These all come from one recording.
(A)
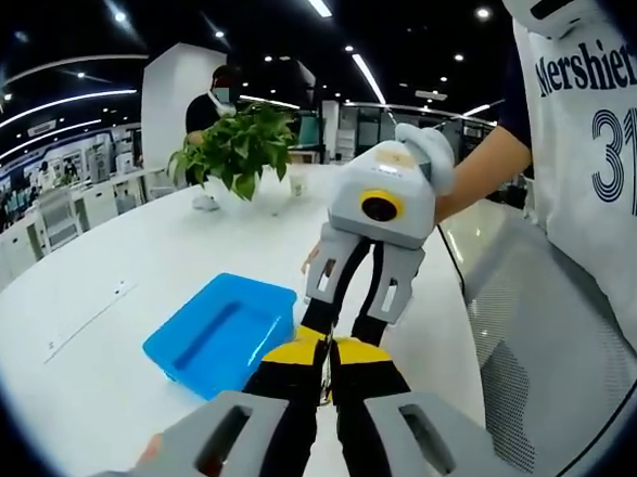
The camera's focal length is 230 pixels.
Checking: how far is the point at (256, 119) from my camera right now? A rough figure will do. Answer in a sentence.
Its depth is about 59 cm.

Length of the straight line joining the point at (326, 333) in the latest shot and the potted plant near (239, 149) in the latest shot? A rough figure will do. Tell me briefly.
50 cm or so.

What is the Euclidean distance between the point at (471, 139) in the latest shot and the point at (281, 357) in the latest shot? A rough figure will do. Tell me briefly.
roughly 640 cm

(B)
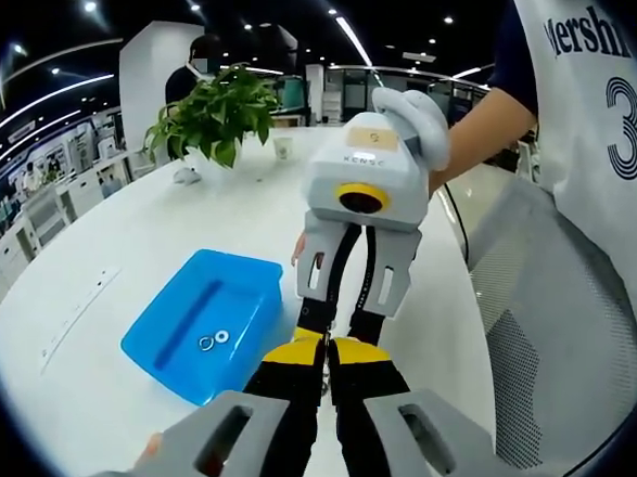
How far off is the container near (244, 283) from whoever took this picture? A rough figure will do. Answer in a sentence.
I'd estimate 27 cm.

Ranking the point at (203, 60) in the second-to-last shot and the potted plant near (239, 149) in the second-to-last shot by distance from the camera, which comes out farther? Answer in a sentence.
I'd go with the point at (203, 60) in the second-to-last shot.

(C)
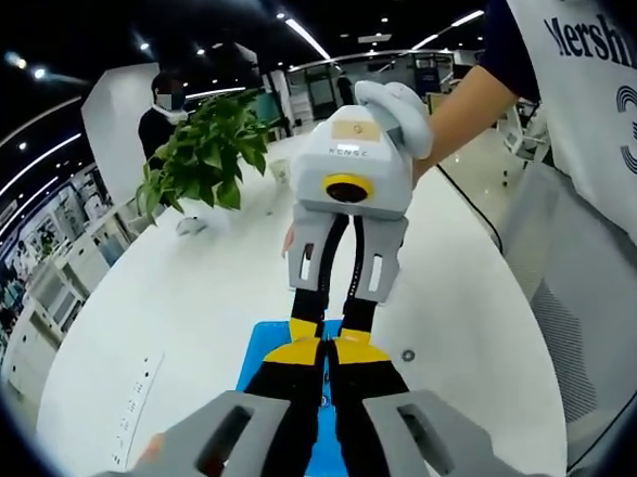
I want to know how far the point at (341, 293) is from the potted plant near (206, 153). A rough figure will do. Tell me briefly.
Close to 39 cm.

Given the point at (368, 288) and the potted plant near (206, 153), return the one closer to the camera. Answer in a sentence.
That would be the point at (368, 288).

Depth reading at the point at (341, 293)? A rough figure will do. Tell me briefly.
About 33 cm from the camera.

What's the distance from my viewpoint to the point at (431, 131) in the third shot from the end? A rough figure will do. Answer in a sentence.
That's 13 cm.

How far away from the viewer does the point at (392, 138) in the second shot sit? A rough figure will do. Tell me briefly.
Around 11 cm.

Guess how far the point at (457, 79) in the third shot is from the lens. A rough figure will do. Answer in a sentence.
The depth is 318 cm.

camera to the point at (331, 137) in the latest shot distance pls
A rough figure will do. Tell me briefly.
Depth: 11 cm.

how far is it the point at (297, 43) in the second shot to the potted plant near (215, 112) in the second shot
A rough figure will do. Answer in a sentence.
I get 165 cm.

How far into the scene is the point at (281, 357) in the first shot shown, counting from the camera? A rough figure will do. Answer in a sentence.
It's 9 cm away.

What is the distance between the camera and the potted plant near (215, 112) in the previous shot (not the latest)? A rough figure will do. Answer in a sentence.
It's roughly 43 cm from the lens.

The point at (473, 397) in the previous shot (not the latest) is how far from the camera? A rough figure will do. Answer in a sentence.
It's 14 cm away.

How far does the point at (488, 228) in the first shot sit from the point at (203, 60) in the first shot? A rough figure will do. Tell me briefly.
Estimated: 497 cm.

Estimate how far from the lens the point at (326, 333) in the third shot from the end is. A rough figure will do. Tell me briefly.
15 cm or so.

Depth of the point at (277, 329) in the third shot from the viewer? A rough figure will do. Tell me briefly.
Roughly 26 cm from the viewpoint.

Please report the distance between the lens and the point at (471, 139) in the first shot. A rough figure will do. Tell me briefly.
447 cm.

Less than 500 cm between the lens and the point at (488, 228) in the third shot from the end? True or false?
true

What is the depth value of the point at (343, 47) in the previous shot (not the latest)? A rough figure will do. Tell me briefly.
About 387 cm from the camera.

